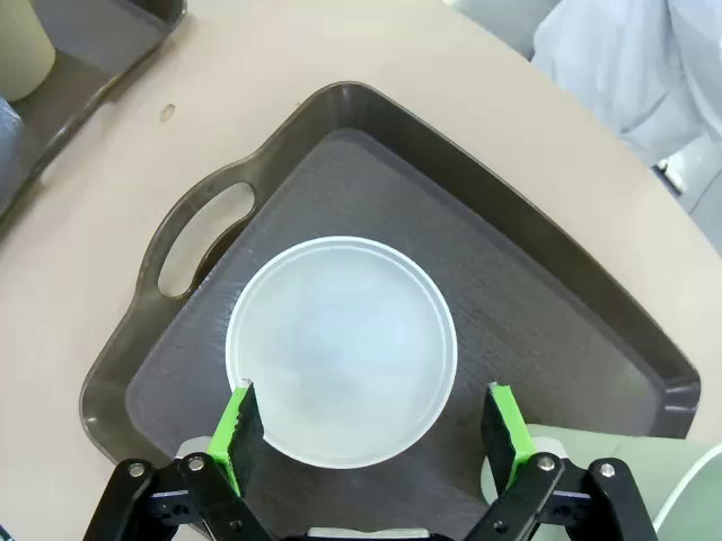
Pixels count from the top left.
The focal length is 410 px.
the point at (642, 338) observed depth (cm) = 27
measured distance the point at (642, 338) to the point at (281, 404) (cm) = 27
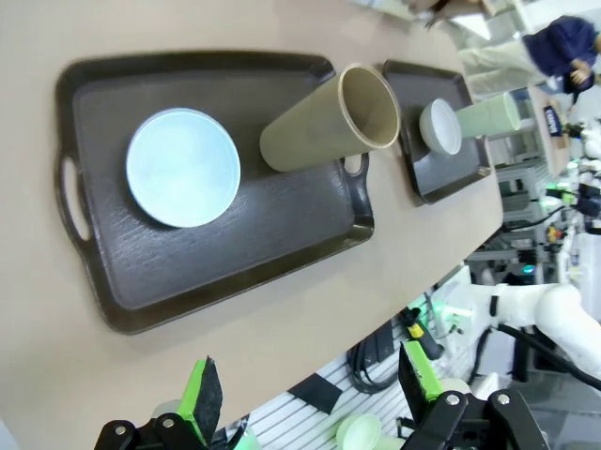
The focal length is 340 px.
the point at (66, 253) observed depth (cm) = 29
measured distance the point at (304, 278) to the point at (136, 182) (cm) = 28
